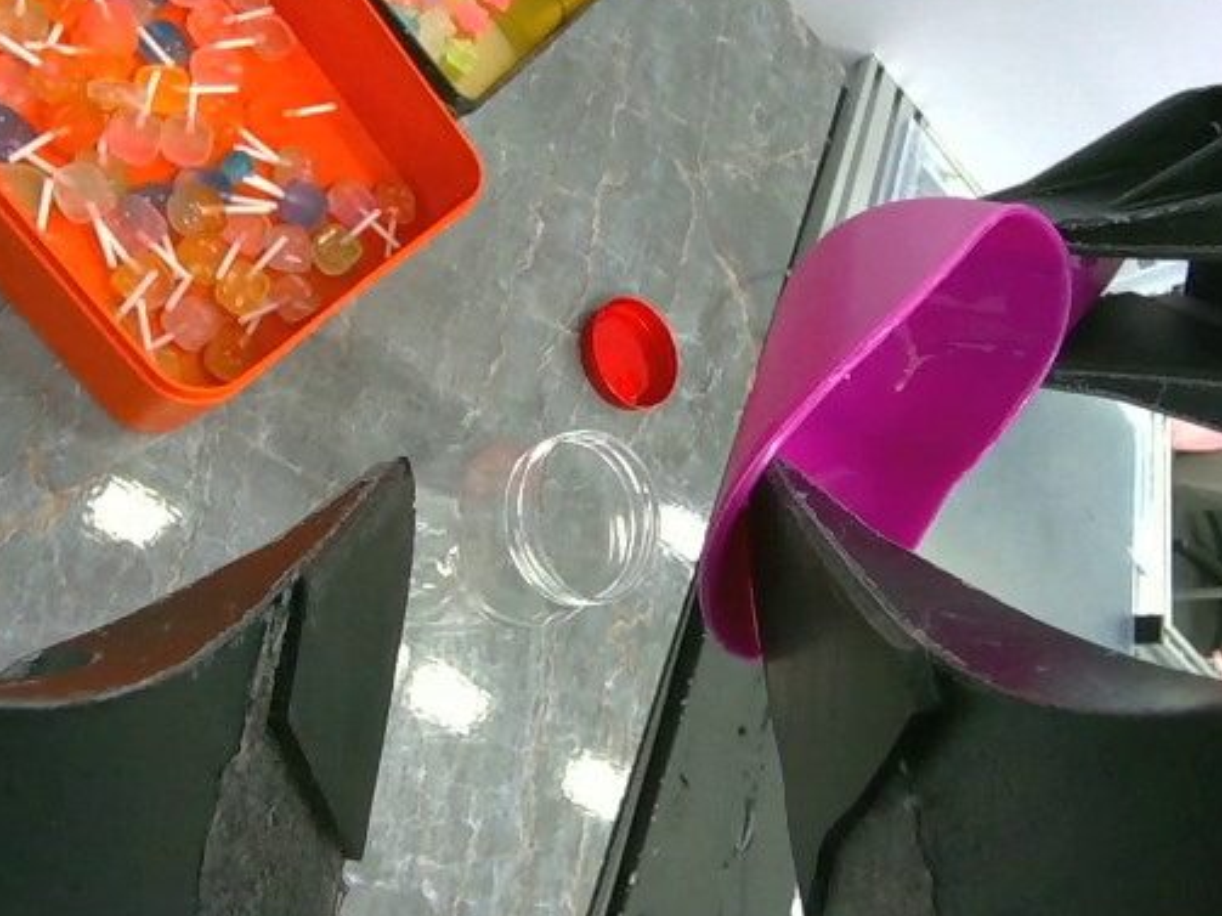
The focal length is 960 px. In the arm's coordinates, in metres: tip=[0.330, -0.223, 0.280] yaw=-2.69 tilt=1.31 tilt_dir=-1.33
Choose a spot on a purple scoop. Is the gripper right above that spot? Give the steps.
Purple scoop: at (890, 368)
Where the gripper would land: (144, 613)
Offset right in the picture ~ 0.080 m
Offset up in the picture ~ 0.034 m
Picture right, in the arm's axes = (cos(yaw), sin(yaw)) = (cos(-2.69), sin(-2.69)) = (-0.900, -0.436)
Picture up, in the arm's axes = (-sin(yaw), cos(yaw)) = (0.436, -0.900)
Move = offset right * picture right + offset up * picture up = 0.080 * (-0.900, -0.436) + 0.034 * (0.436, -0.900) = (-0.057, -0.065) m
New position = tip + move = (0.330, -0.223) + (-0.057, -0.065) = (0.273, -0.288) m
Distance to move = sqrt((-0.057)**2 + (-0.065)**2) = 0.086 m
Lined up (within 0.02 m)? 0.086 >= 0.02, so no
